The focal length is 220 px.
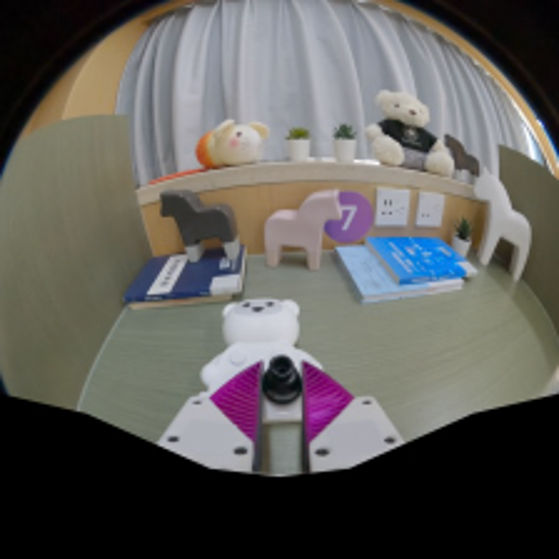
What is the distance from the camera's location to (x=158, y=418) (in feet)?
0.586

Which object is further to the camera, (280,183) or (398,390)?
(280,183)

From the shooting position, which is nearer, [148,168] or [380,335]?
[380,335]

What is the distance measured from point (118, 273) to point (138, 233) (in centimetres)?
11.5

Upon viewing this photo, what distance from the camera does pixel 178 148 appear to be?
1.895 feet

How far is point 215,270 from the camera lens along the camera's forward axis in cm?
37.6

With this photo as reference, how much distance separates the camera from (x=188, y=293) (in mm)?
332

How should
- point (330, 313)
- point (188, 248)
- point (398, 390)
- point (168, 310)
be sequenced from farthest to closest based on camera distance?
1. point (188, 248)
2. point (168, 310)
3. point (330, 313)
4. point (398, 390)

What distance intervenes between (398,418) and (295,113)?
96.6 centimetres

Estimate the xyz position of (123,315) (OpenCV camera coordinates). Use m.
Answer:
(-0.296, 0.070, 0.329)

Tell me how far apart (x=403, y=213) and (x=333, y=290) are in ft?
0.868

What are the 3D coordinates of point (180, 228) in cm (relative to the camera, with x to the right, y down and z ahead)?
(-18.5, -9.4, 37.2)

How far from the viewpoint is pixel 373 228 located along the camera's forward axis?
44.8cm

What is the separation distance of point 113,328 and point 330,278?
41.3 cm

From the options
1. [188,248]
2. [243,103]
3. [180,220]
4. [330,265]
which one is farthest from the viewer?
[243,103]

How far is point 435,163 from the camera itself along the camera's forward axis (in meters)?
0.385

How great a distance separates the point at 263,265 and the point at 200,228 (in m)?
0.146

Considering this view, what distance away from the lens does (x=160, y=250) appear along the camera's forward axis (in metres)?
0.468

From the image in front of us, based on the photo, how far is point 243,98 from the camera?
0.527 meters

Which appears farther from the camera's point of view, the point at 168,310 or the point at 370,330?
the point at 168,310

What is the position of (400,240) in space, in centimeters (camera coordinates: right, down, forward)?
(27.9, -8.8, 44.5)

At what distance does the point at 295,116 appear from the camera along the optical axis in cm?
69.5

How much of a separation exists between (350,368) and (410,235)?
1.277ft
